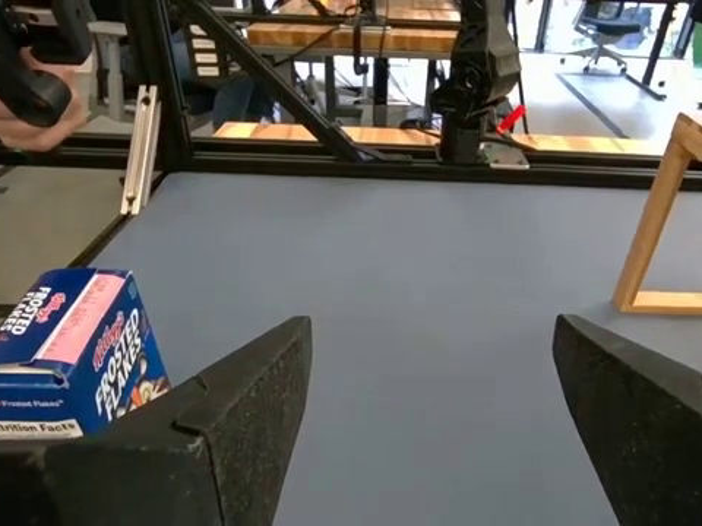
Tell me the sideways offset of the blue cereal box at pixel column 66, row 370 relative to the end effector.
left: 0.138 m

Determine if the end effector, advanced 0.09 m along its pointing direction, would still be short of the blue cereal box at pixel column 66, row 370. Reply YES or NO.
NO

